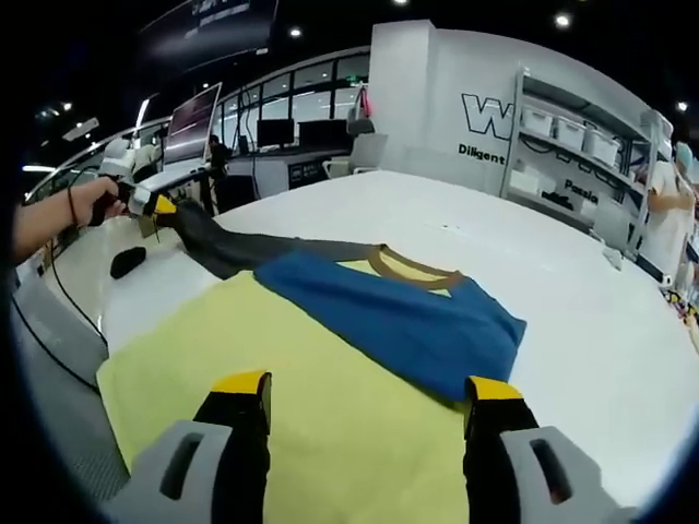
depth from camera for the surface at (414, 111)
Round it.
It's about 1.94 metres away.
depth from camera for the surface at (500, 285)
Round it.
It's about 0.30 metres away.
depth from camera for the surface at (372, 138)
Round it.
It's about 1.99 metres away.
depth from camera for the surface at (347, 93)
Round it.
It's about 2.70 metres away.
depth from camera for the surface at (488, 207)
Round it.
It's about 0.66 metres away.
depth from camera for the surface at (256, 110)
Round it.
It's about 3.50 metres away.
